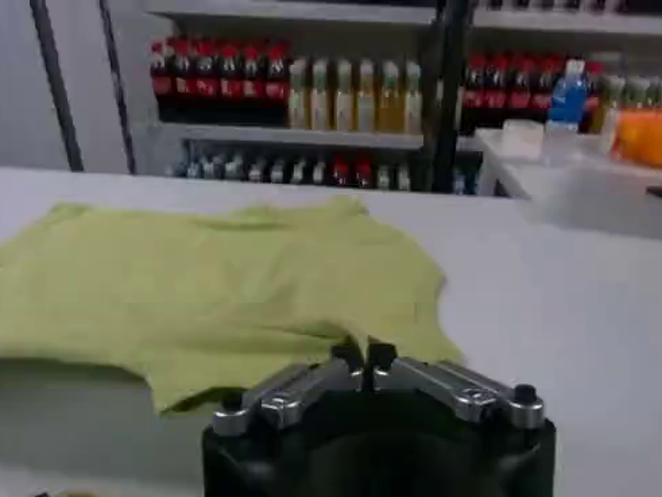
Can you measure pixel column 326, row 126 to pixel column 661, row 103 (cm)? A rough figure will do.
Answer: 104 cm
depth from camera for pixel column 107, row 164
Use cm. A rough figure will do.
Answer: 219 cm
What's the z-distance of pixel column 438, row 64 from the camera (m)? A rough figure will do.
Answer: 1.25 m
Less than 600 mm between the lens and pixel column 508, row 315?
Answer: yes
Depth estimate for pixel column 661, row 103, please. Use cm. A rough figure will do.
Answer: 133 cm
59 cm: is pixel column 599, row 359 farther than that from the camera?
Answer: no
